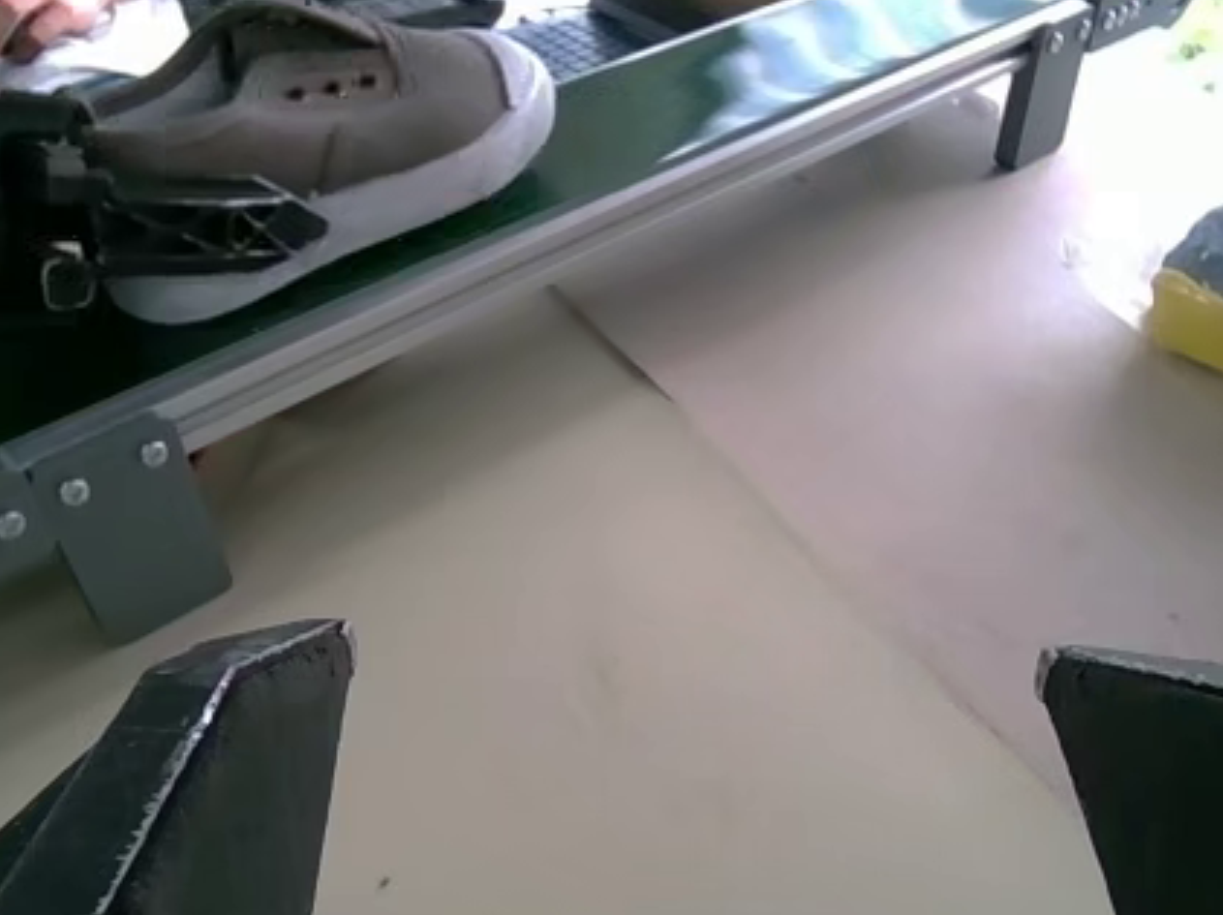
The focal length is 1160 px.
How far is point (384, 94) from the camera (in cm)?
33.4
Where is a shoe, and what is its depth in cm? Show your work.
Pixel: (393, 129)
Opposite edges: (249, 2), (359, 252)
Size in the image = √((359 - 249)² + (252 - 2)²) = 273 px
True size ≈ 7.5 cm
Depth = focal length × true size / size in the image = 1160 × 7.5 / 273 = 31.9 cm
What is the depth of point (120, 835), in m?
0.062
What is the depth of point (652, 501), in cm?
37.2
